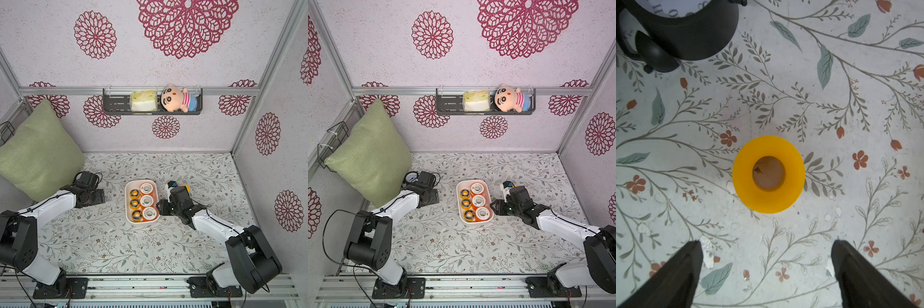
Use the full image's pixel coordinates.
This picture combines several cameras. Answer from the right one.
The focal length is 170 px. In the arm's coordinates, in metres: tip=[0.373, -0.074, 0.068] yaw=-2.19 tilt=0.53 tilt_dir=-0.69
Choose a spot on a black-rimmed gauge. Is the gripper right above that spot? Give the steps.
Black-rimmed gauge: at (686, 32)
Going straight down, the gripper lands at: (768, 215)
Offset right in the image ≈ -0.062 m
Offset up in the image ≈ 0.137 m
Image right, in the arm's axes = (cos(yaw), sin(yaw)) = (cos(-2.19), sin(-2.19)) = (-0.580, -0.814)
Image up, in the arm's axes = (-sin(yaw), cos(yaw)) = (0.814, -0.580)
Move = offset right × image right + offset up × image up = -0.062 × (-0.580, -0.814) + 0.137 × (0.814, -0.580) = (0.147, -0.029) m
New position = tip + move = (0.373, -0.074) + (0.147, -0.029) = (0.520, -0.103) m
Distance to move = √(0.147² + (-0.029)²) = 0.150 m
Lined up (within 0.02 m)? 0.150 ≥ 0.02, so no
